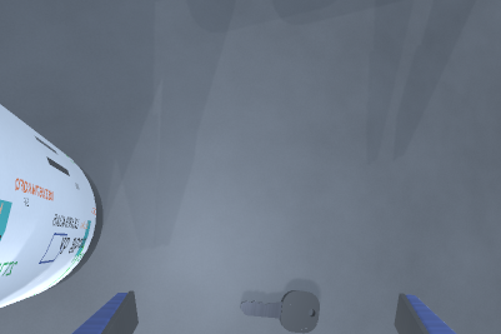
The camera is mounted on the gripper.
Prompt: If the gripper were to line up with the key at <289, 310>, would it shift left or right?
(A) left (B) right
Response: (B)

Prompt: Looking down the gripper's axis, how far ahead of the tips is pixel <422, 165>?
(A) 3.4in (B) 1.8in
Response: (A)

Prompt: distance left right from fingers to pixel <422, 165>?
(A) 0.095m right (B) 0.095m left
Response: (A)

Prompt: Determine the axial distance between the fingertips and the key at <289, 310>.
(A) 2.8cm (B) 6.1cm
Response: (A)

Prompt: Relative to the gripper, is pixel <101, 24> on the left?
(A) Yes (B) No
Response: (A)

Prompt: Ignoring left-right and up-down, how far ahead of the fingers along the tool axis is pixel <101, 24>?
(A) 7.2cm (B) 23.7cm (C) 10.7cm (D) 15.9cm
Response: (A)

